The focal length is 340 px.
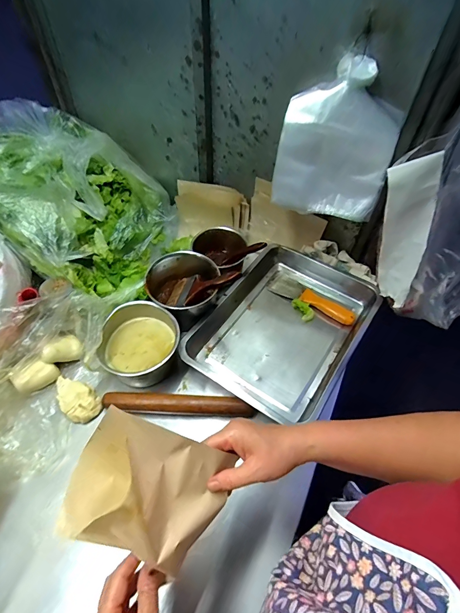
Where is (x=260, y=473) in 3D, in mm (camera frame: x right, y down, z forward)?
(33, 179, 368)

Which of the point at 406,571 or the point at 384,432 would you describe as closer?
the point at 406,571

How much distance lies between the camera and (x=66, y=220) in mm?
725

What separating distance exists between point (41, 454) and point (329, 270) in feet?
2.260

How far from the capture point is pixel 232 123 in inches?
30.20

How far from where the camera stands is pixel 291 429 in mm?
395

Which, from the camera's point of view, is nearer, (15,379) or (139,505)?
(139,505)

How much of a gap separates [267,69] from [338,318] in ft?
1.750

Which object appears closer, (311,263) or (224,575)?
(224,575)

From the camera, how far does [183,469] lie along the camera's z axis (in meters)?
0.364

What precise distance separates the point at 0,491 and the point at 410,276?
2.781ft

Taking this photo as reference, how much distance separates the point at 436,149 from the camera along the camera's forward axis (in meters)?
0.531

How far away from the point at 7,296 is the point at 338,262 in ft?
2.289

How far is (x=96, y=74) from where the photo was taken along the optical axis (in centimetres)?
83.6

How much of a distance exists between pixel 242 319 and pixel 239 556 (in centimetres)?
43.0

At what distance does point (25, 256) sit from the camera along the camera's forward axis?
72.7 centimetres

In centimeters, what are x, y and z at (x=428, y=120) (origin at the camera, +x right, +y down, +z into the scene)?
(33.2, -31.2, 57.5)

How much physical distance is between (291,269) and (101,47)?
67.9 cm

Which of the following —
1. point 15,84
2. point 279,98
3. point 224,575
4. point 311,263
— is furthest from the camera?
point 15,84

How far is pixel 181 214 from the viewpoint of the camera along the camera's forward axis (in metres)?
0.883

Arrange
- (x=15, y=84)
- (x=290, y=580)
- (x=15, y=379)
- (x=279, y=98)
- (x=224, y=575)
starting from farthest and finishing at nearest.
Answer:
(x=15, y=84) > (x=279, y=98) > (x=15, y=379) > (x=224, y=575) > (x=290, y=580)

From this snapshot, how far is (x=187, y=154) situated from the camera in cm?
86.4

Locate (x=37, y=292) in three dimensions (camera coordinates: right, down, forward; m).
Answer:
(-0.372, -0.027, 0.665)
